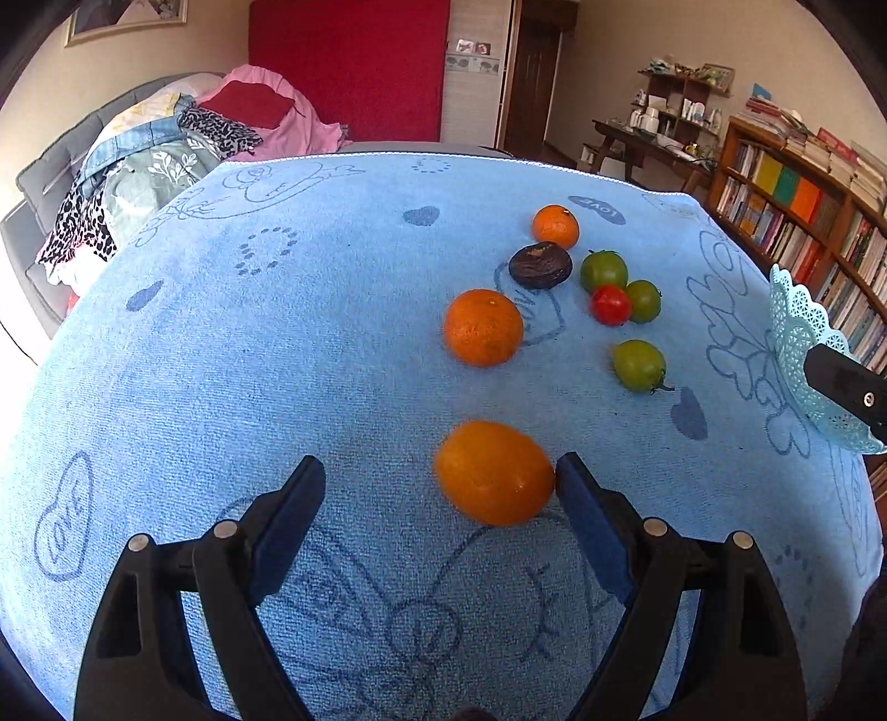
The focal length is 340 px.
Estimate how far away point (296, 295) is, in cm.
19.4
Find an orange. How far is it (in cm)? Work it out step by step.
Position in the image: (494, 472)
Endpoints: (470, 518), (517, 430)
Size in pixels = √((517 − 470)² + (518 − 430)²) = 100 px
True size ≈ 3.5 cm
Distance from the camera = focal length × true size / size in pixels = 340 × 3.5 / 100 = 11.9 cm
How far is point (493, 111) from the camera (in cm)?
258.8
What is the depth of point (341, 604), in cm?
9.8
